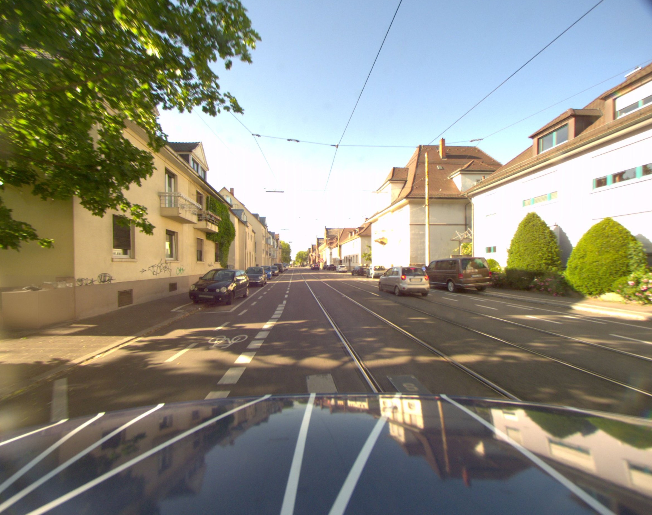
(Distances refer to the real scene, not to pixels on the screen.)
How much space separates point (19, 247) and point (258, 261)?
135ft

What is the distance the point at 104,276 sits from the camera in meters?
7.96

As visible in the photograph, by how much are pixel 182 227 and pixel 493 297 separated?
16619mm

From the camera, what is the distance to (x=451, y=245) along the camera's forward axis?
28286mm

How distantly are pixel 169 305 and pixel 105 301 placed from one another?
254 cm

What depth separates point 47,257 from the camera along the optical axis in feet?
21.9

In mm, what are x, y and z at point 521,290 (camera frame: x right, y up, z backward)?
(10489, -1813, -14132)

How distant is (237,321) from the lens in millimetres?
7653

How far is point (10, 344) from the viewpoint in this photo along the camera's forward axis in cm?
518

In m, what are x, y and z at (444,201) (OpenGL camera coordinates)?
(12.68, 6.00, -28.17)

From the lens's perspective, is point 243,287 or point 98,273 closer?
point 98,273

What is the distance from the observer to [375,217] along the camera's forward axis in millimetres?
37647

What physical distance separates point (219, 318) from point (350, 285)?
40.1 ft

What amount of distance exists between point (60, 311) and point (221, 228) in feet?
43.3

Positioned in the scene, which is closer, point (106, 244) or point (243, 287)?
point (106, 244)

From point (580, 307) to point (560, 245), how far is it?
605 cm

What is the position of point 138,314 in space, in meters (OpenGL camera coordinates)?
(-6.54, -1.98, -8.41)

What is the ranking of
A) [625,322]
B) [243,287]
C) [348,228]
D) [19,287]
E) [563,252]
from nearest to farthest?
[19,287] → [625,322] → [243,287] → [563,252] → [348,228]

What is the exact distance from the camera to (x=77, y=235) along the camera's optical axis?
22.9 feet

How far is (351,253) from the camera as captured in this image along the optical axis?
185ft

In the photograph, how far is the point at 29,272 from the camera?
6.60m

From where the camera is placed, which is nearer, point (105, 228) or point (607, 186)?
point (105, 228)

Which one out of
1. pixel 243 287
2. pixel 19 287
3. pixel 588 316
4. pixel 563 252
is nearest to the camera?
pixel 19 287
